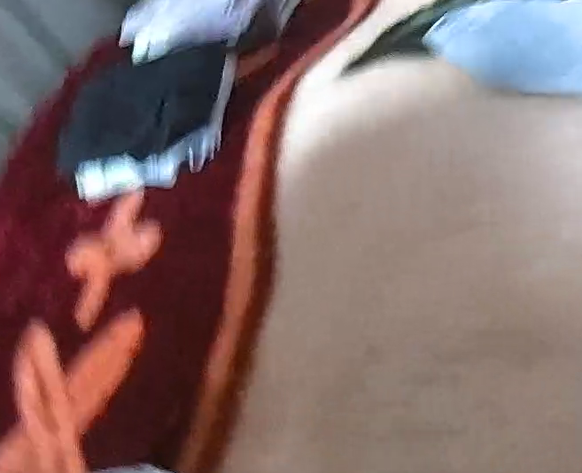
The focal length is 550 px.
What depth does the camera see the spot at x=413, y=439 at?

16.9 cm.

What's the distance between the spot at x=560, y=309 and the spot at x=259, y=100?

24.4 cm.

How far into the scene is the spot at x=345, y=459, counting from the camera?

18.0 cm.

Which one is deeper in the image, the spot at x=560, y=309 or the spot at x=384, y=268?

The spot at x=384, y=268.

For the spot at x=259, y=100 and the spot at x=400, y=217, which is farther from the camera?

The spot at x=259, y=100.

